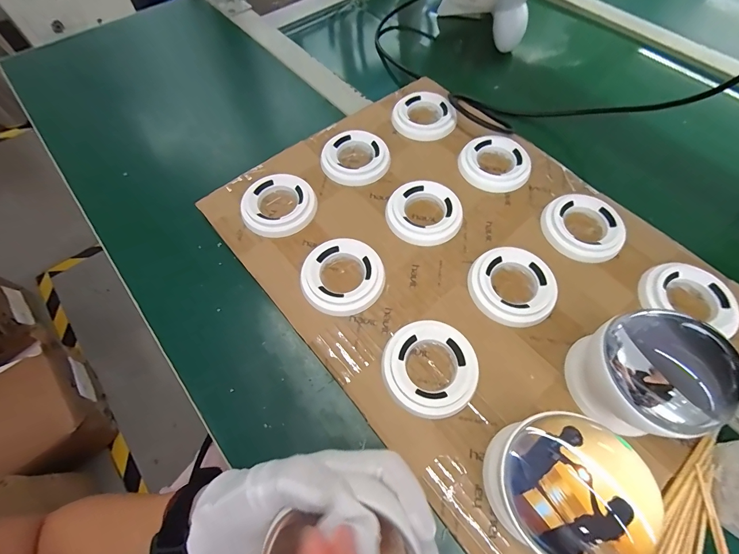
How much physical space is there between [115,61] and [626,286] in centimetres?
80.8

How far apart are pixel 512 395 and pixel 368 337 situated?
11.8 centimetres

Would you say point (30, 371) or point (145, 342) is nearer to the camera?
point (30, 371)

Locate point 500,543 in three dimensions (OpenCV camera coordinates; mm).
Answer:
(83, 168, 214)

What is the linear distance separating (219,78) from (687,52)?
81.5 centimetres

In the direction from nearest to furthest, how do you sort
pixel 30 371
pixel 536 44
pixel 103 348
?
pixel 536 44 → pixel 30 371 → pixel 103 348

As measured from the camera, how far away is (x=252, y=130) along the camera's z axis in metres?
0.925

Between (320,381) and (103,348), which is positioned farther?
(103,348)

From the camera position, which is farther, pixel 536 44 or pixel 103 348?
pixel 103 348

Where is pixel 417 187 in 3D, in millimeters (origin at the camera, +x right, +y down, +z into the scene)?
(47, -88, 333)

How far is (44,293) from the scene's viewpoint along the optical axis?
1.094 m

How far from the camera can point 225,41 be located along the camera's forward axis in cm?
60.9

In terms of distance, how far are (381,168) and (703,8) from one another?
762 millimetres

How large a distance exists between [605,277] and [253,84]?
2.538 feet

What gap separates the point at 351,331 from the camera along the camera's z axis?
0.279m

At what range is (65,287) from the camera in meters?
1.123

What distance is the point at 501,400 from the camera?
0.255 meters

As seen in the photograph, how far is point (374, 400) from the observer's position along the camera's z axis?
10.02 inches

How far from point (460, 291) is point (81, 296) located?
1.322 m

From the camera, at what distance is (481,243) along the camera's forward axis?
318mm

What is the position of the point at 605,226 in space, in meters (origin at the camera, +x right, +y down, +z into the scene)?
(0.222, -0.047, 0.319)

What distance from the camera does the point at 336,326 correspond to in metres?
0.278

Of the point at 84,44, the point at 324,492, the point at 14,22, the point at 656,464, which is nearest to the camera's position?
the point at 324,492
